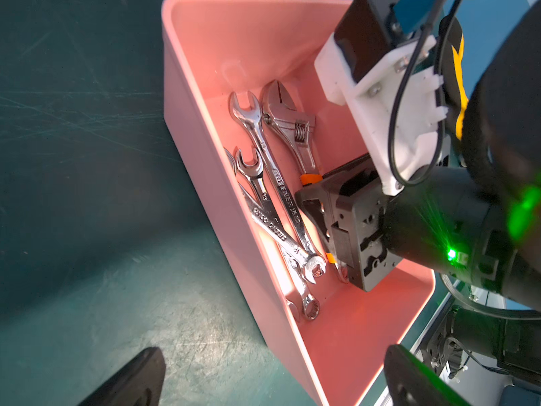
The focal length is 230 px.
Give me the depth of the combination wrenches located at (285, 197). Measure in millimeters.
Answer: about 216 millimeters
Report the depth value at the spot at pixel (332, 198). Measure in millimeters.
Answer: about 163 millimeters
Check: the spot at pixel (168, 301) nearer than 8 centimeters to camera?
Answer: nope
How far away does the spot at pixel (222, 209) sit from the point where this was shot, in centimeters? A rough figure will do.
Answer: about 13 centimeters
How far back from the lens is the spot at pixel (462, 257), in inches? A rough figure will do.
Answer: about 5 inches
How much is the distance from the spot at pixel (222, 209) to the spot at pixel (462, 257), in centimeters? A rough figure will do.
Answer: about 13 centimeters
